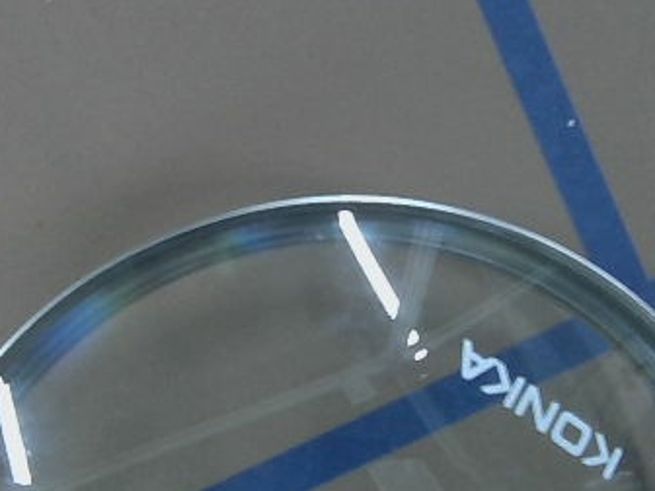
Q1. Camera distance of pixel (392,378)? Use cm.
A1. Approx. 19.1 centimeters

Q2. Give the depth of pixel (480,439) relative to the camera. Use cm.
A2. Approx. 19.1 centimeters

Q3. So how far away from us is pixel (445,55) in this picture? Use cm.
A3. Approx. 19.4 centimeters

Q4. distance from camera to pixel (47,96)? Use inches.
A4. Approx. 7.5 inches

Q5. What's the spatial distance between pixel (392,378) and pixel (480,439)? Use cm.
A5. Approx. 2.3 centimeters

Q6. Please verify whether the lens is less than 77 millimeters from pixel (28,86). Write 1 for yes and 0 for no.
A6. 0

